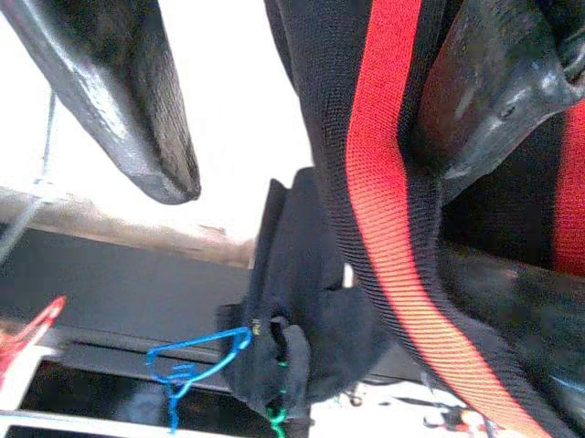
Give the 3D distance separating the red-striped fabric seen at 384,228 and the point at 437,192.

About 14 millimetres, straight-line.

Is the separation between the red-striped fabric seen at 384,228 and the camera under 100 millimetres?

yep

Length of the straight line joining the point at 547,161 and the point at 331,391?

Somewhere around 650 millimetres.

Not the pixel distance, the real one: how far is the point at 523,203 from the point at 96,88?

Close to 100 millimetres.

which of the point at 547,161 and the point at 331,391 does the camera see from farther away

The point at 331,391 is the farther one.

